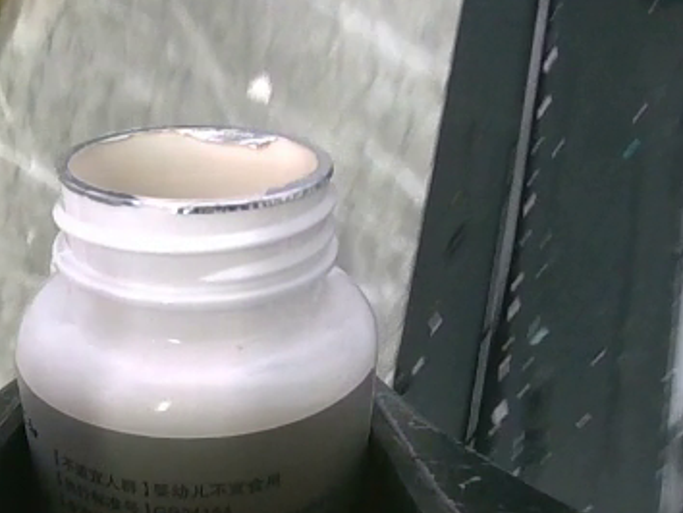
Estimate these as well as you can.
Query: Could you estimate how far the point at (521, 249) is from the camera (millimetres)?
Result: 297 mm.
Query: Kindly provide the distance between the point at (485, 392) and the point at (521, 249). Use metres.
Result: 0.056 m.
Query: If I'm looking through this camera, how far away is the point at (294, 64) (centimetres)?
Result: 30.9 cm.
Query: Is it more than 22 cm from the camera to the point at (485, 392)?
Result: Yes.
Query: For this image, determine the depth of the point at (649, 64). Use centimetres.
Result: 31.9 cm.
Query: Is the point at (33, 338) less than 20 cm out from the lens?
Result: Yes.
